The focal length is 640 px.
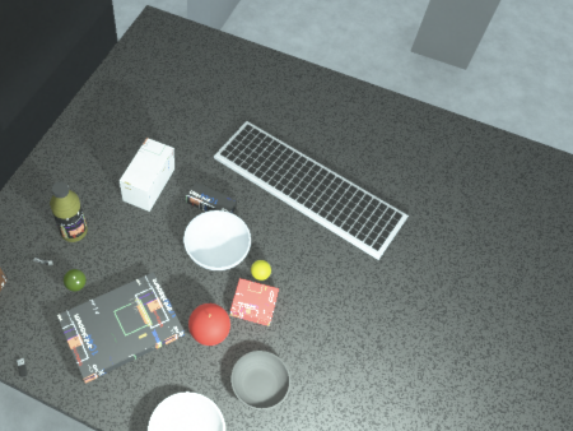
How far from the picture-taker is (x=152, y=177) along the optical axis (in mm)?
1327

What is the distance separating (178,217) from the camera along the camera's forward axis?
1377 millimetres

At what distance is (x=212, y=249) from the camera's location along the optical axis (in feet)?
4.40

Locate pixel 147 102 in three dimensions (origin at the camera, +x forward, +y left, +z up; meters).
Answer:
(1.534, 0.342, 0.276)

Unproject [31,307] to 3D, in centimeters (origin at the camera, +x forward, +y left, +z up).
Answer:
(122.7, 50.9, -18.4)

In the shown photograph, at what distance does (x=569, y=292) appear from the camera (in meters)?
1.40

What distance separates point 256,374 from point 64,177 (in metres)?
0.61

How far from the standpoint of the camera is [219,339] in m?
1.20

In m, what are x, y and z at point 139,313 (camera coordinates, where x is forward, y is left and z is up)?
(1.227, 0.288, -0.191)

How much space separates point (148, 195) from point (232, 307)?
0.979ft

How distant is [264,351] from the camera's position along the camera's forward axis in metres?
1.21

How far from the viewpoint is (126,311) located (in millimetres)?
1225

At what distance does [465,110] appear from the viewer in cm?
258.1

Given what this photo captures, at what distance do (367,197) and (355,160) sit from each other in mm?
115

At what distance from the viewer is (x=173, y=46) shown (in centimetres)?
164.2
